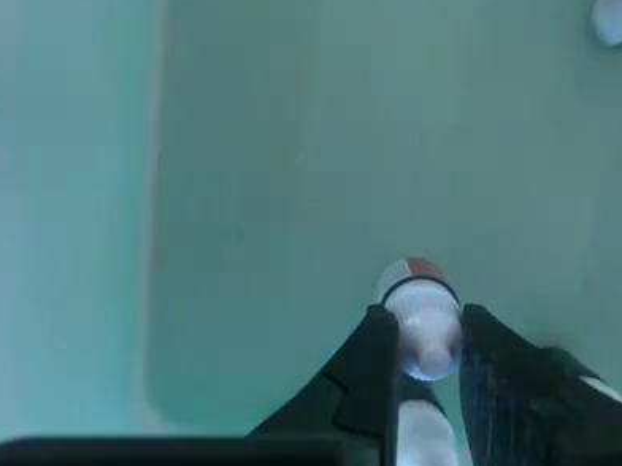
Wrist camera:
Q1. Need depth of the spot at column 535, row 141 from the camera.
a: 147 millimeters b: 611 millimeters c: 1245 millimeters d: 300 millimeters
A1. a

Q2. What's the depth to the spot at column 126, row 45?
a: 99 millimeters b: 146 millimeters
A2. b

Q3. What distance separates the spot at column 118, row 106 from the spot at column 73, row 284?
a: 52 millimeters b: 33 millimeters
A3. a

Q4. How far away does the spot at column 208, row 7 sit from the point where this was shot?
a: 83 millimeters b: 144 millimeters c: 250 millimeters
A4. b

Q5. What is the distance between the spot at column 535, row 141 and the spot at column 254, row 27, measured point to point?
a: 87 millimeters b: 125 millimeters c: 181 millimeters
A5. a

Q6. The spot at column 254, row 27 is how far from the camera?
a: 93 millimeters b: 145 millimeters c: 59 millimeters d: 38 millimeters
A6. b

